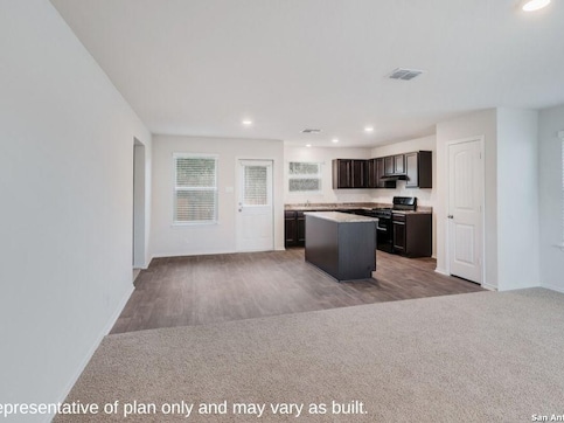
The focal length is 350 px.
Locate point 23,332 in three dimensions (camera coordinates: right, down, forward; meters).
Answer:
(-1.25, 0.59, 1.77)

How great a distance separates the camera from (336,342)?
2.99 metres

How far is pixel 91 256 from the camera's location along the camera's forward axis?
2910 mm

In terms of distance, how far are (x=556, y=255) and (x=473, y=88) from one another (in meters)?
2.61

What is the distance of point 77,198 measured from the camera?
2572mm

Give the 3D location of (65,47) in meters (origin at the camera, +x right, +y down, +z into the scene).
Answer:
(-1.41, -1.07, 2.37)

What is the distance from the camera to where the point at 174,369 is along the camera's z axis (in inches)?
103

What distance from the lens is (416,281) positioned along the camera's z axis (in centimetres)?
503

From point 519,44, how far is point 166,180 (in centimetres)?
599

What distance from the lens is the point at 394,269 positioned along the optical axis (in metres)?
5.79

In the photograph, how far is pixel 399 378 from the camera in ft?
7.92

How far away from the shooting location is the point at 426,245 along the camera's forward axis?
690cm

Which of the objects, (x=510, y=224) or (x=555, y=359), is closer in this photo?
(x=555, y=359)

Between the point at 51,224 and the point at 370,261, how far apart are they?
13.5 ft

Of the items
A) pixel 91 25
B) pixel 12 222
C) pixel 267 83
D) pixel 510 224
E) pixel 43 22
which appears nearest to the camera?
pixel 12 222

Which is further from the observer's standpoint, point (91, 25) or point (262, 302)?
point (262, 302)

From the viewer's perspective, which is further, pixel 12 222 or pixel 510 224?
pixel 510 224

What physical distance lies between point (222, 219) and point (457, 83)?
5.08m

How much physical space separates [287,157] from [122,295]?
213 inches

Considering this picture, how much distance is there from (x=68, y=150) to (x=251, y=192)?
526 centimetres

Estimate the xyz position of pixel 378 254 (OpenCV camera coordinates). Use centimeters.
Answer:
(205, 90, 728)

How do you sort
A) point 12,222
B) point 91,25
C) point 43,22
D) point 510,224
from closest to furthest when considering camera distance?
1. point 12,222
2. point 43,22
3. point 91,25
4. point 510,224

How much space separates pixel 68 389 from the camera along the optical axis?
2329 millimetres
